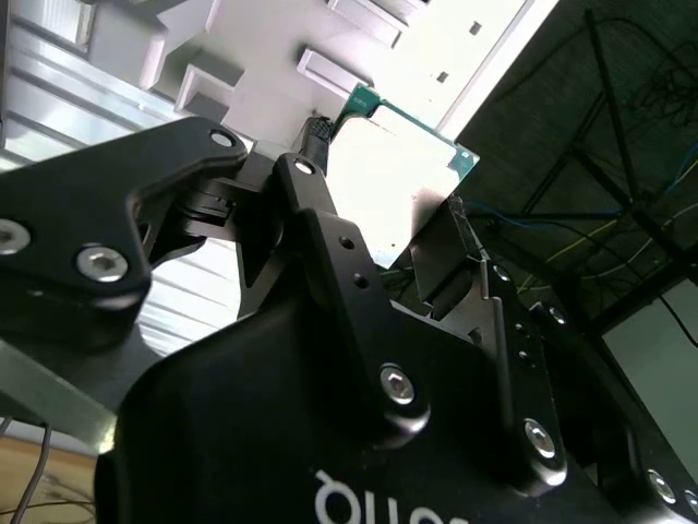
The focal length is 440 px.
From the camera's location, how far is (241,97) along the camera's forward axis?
33.9 centimetres

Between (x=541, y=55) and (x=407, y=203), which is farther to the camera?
(x=541, y=55)

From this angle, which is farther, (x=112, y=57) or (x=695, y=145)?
(x=695, y=145)

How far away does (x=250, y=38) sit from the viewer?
31.3 cm

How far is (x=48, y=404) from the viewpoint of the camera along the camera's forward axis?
6.2cm

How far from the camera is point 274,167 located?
0.113 m

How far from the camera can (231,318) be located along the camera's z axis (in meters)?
0.505

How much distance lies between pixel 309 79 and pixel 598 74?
1076 millimetres

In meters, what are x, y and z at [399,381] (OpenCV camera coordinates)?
(0.009, 0.019, 0.069)

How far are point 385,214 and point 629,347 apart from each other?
1.296 m

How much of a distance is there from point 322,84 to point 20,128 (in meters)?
0.258

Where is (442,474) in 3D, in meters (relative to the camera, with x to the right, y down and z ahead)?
(0.015, 0.034, 0.068)

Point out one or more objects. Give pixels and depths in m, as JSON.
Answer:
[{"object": "cpu", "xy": [398, 152], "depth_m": 0.139}]

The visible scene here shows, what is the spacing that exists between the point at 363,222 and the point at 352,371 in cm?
9.3

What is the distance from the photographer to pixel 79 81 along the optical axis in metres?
0.338

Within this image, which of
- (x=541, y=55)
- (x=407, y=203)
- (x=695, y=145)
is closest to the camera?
(x=407, y=203)

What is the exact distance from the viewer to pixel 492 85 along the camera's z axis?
13.34 inches

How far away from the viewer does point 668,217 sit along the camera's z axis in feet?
4.454
